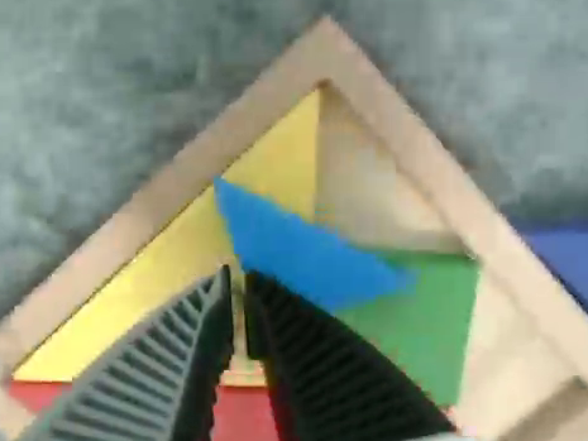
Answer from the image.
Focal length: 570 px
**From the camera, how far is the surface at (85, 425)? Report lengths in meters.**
0.083 m

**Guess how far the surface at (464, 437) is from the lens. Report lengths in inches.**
3.1 in

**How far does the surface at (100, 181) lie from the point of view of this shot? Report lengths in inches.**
4.8 in

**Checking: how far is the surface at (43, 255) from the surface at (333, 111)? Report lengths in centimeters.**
7.2 cm

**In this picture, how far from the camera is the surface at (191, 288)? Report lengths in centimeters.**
11.4 cm

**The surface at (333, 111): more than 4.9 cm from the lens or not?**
Yes

